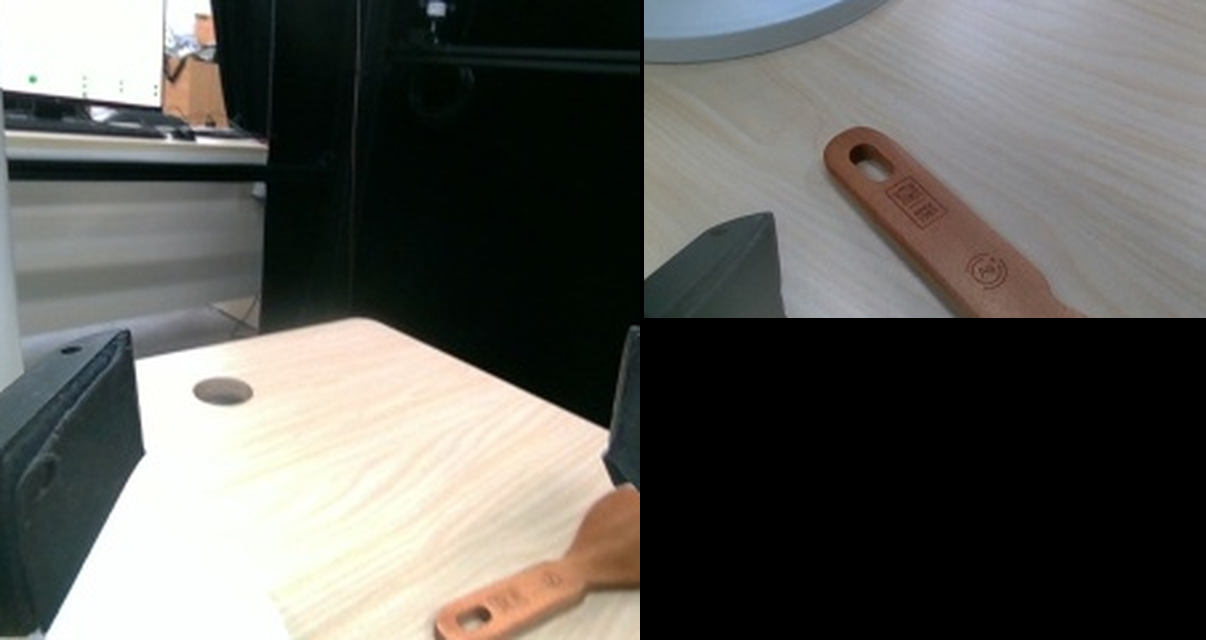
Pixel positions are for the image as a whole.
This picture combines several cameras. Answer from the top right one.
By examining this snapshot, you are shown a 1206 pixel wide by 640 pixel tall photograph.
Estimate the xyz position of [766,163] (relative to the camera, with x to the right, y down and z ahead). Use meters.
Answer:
(-0.057, 0.002, 0.191)

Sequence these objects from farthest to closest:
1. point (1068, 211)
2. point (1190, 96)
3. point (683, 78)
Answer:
point (683, 78), point (1190, 96), point (1068, 211)

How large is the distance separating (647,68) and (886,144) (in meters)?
0.124

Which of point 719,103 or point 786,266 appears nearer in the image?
point 786,266

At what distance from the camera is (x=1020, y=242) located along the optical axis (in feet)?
0.531

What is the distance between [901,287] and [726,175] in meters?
0.079

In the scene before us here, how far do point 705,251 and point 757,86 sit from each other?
0.152m

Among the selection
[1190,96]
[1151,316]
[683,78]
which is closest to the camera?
[1151,316]

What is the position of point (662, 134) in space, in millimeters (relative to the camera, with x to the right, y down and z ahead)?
(-100, -9, 205)

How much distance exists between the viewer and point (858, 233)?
0.550 ft

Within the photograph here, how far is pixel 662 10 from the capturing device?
24.6 centimetres

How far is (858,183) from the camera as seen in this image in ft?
0.565

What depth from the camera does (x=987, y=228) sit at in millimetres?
156

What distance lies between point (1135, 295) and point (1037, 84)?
0.326ft

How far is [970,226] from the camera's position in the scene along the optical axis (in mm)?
157

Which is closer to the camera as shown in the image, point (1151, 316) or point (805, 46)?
point (1151, 316)

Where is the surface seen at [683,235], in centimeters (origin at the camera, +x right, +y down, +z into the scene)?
(-7.8, 2.5, 17.1)

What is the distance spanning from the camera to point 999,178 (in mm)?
182

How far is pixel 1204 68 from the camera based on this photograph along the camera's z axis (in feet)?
0.719

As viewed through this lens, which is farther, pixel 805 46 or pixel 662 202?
pixel 805 46

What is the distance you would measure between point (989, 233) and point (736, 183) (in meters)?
0.092

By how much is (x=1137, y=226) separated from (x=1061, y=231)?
0.025 metres

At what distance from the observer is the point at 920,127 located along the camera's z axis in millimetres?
201
